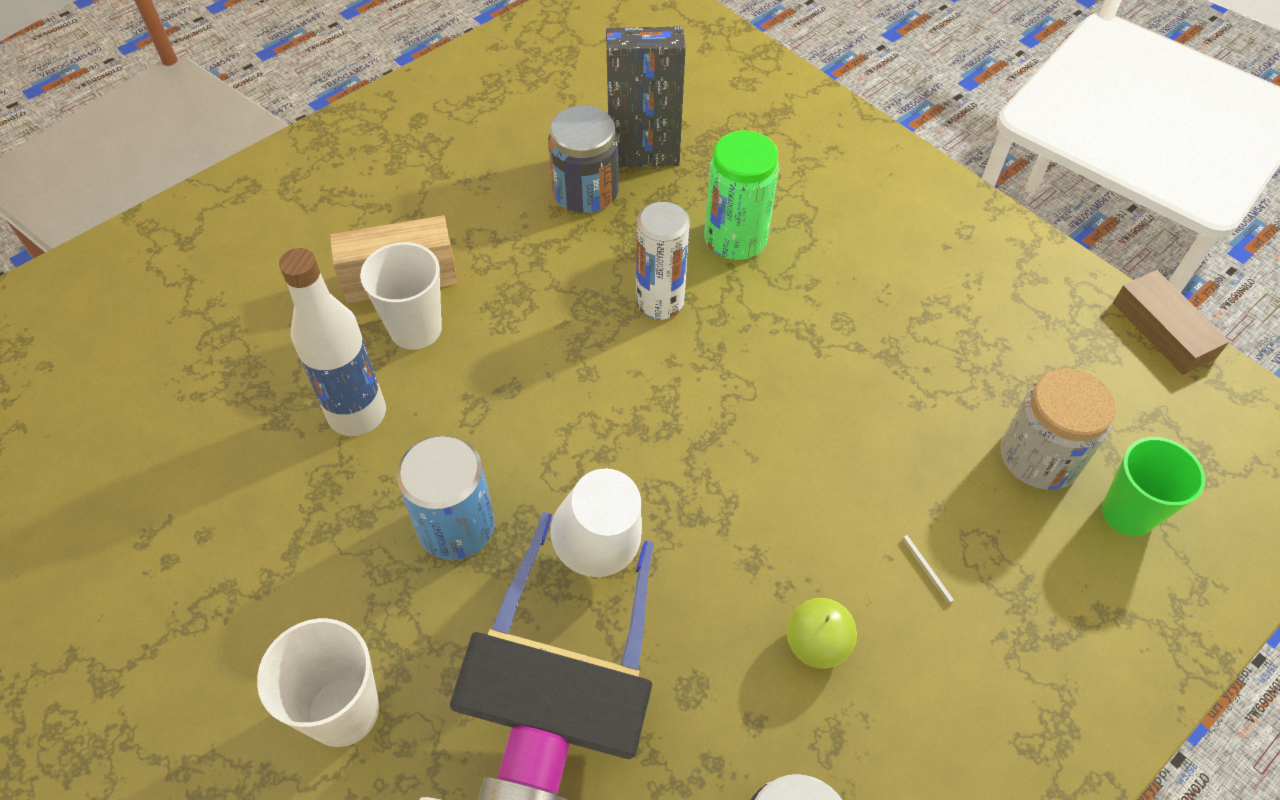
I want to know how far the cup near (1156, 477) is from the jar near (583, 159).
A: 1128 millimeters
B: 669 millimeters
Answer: B
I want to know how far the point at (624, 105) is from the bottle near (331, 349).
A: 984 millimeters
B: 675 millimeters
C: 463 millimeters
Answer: C
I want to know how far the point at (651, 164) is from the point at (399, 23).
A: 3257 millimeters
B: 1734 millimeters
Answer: B
